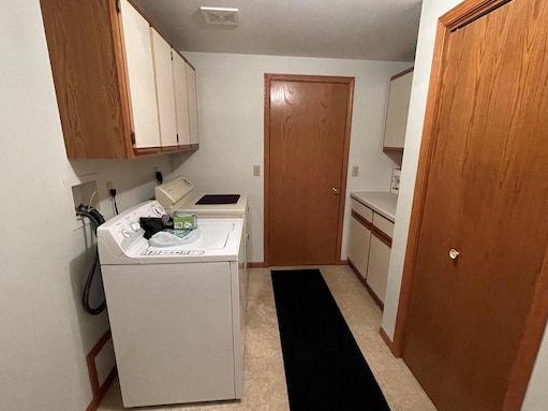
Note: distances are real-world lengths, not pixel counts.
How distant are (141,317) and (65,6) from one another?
1.38 m

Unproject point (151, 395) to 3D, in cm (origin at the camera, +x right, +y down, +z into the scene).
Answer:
(-66, 103, 144)

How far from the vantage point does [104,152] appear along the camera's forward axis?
1269mm

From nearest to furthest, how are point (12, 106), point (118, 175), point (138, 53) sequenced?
1. point (12, 106)
2. point (138, 53)
3. point (118, 175)

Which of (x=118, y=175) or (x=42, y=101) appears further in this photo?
(x=118, y=175)

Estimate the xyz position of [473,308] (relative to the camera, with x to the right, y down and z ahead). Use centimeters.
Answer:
(90, 47, 116)

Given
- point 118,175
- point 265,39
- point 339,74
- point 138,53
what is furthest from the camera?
point 339,74

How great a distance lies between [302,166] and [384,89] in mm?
1134

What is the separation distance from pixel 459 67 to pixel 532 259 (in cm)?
92

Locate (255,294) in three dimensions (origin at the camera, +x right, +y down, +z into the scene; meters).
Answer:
(-0.17, 0.86, 2.55)

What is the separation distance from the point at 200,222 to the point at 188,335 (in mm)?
681

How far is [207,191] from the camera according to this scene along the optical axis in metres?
2.88

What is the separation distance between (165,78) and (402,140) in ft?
6.51

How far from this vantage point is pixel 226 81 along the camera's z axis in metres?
2.64

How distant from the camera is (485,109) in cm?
110

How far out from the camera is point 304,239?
3.06 m

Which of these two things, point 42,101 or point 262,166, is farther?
point 262,166

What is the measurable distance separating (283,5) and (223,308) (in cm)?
175

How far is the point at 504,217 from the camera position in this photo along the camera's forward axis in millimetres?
1005

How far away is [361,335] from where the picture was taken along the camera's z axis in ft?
6.61

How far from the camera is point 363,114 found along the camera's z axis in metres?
2.77

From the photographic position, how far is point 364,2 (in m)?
1.55

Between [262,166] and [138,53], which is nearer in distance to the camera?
[138,53]
